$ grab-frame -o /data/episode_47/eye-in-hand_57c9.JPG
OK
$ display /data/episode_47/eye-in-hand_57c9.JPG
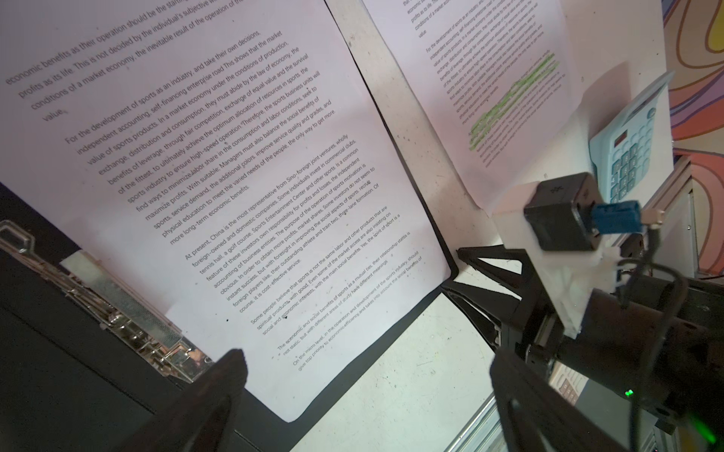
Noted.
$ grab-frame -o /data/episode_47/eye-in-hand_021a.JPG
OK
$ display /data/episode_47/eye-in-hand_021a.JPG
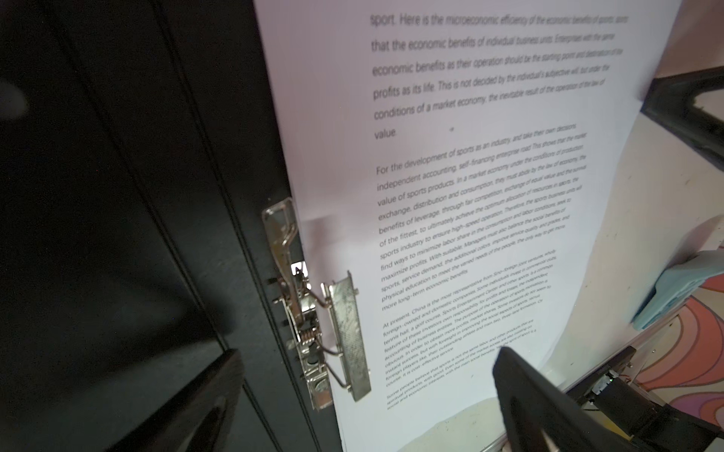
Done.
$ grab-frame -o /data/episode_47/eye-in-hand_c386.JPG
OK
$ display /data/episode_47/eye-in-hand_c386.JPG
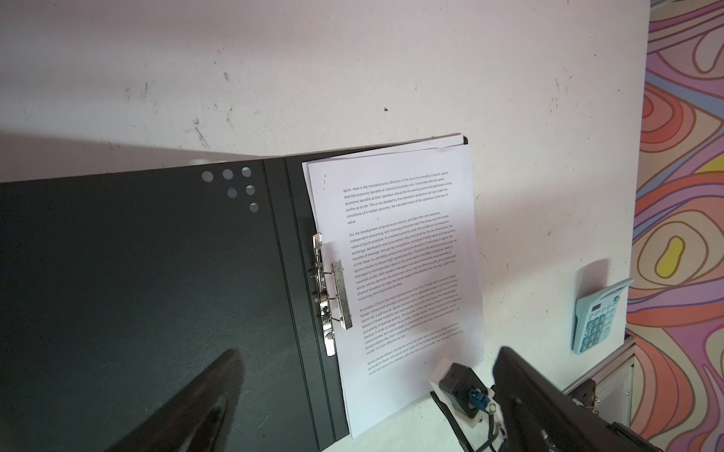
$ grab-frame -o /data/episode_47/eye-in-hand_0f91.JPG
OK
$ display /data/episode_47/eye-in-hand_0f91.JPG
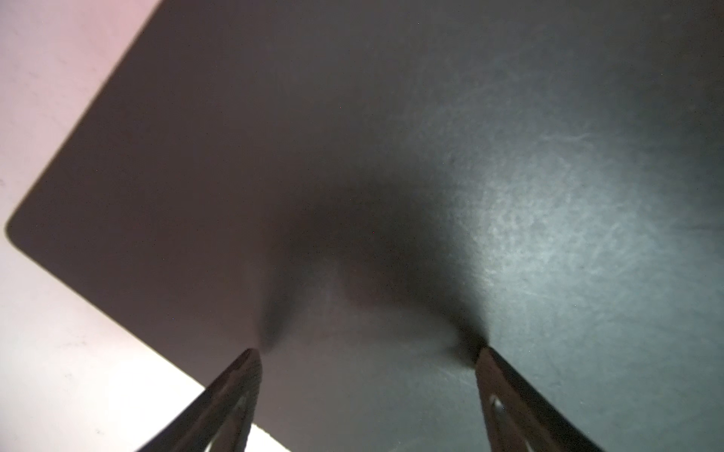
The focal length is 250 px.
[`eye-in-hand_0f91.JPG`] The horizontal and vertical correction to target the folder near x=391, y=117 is 9 mm right and 81 mm up.
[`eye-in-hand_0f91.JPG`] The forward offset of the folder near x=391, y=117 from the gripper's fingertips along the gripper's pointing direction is 12 mm.
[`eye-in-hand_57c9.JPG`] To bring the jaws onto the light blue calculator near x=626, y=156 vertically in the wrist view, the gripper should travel 9 mm up.
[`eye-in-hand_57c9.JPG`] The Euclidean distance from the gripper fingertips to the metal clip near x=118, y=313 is 166 mm.
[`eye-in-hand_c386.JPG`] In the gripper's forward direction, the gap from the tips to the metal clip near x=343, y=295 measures 136 mm.
